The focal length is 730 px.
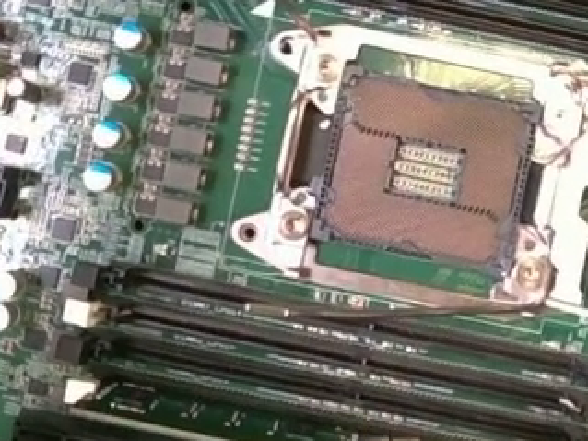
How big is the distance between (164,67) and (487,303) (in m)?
0.118

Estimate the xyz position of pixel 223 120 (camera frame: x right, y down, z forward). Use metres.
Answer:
(-0.021, -0.030, 0.216)

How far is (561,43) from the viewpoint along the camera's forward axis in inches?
8.18

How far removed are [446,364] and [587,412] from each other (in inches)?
1.60

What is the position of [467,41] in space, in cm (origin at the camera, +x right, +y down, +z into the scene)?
(5.2, -5.3, 21.2)

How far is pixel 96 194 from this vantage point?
0.720 ft

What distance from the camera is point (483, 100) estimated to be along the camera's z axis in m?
0.210

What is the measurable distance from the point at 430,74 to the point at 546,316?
79 mm

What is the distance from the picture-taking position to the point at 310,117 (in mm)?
215

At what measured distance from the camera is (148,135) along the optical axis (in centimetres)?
21.8

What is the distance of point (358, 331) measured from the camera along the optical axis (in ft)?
0.696

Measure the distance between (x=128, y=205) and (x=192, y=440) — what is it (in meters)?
0.071

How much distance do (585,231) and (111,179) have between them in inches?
5.32

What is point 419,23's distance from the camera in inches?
8.37

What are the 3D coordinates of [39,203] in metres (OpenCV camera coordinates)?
(-0.076, -0.005, 0.220)

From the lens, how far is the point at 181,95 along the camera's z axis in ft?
0.694

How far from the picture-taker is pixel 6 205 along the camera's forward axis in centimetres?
21.6

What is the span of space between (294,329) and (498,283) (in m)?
0.062
